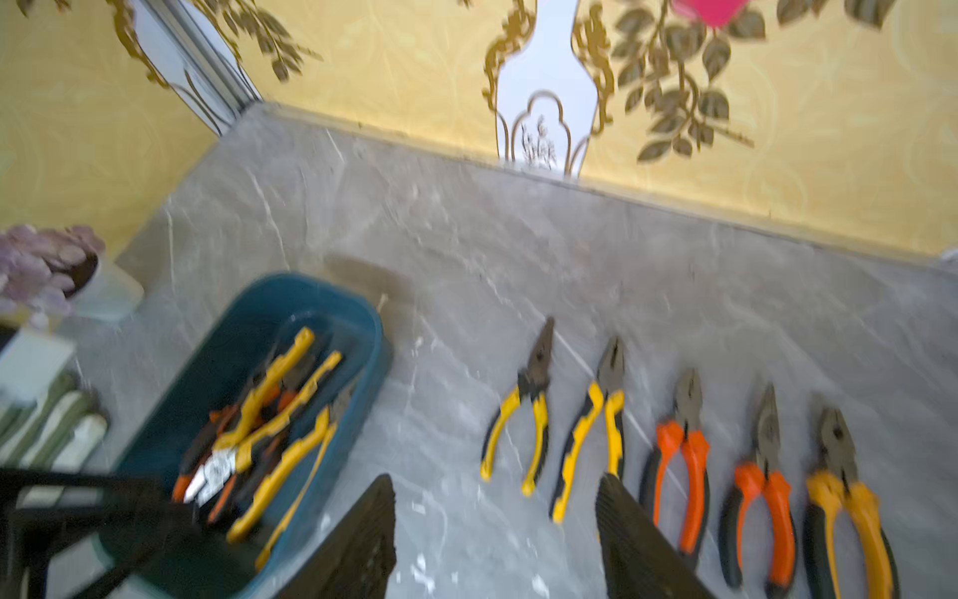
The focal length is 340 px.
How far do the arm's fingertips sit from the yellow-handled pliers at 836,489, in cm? Roughly 36.2 cm.
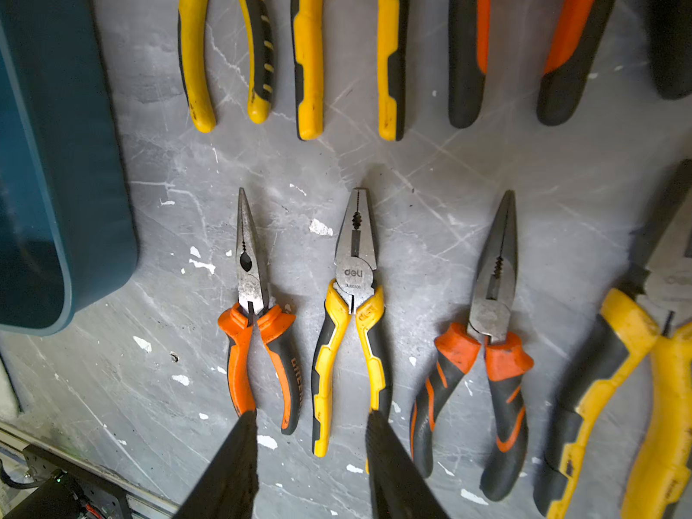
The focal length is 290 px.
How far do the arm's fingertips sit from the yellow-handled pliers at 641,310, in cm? Roughly 14.6 cm.
